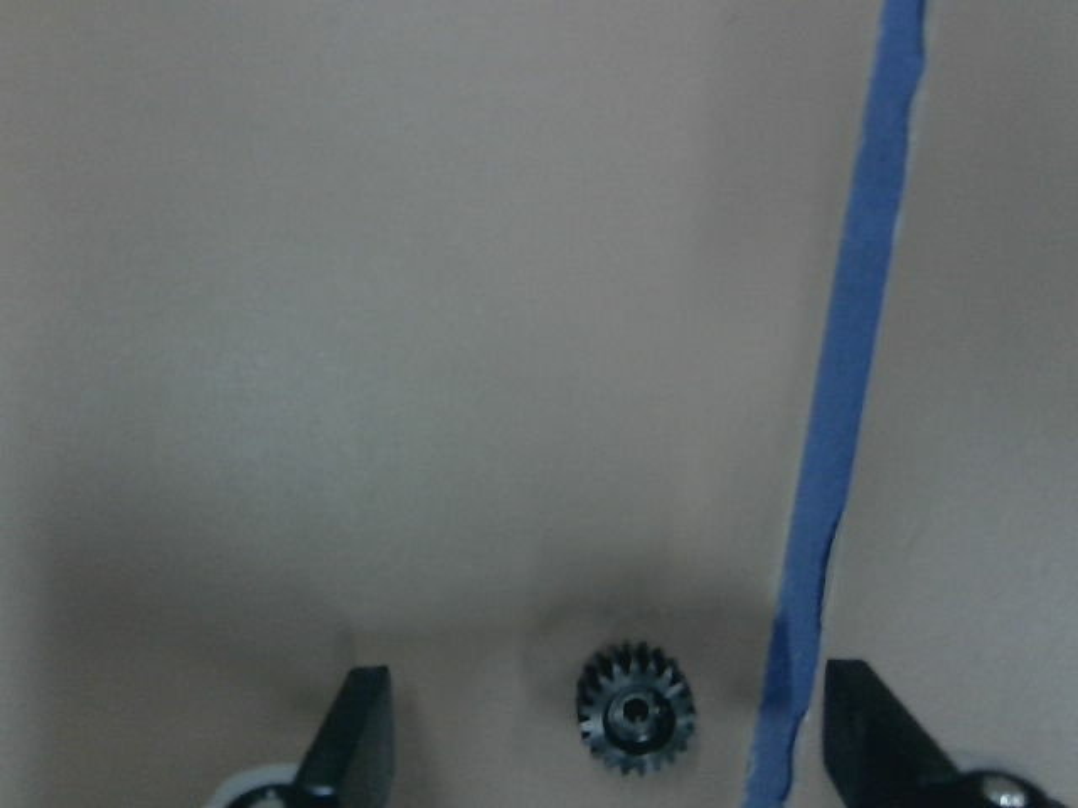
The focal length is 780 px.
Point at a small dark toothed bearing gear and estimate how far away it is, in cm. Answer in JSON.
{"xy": [634, 699], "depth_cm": 14.8}
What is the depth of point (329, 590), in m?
0.15
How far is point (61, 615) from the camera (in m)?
0.15
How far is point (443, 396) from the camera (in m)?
0.15
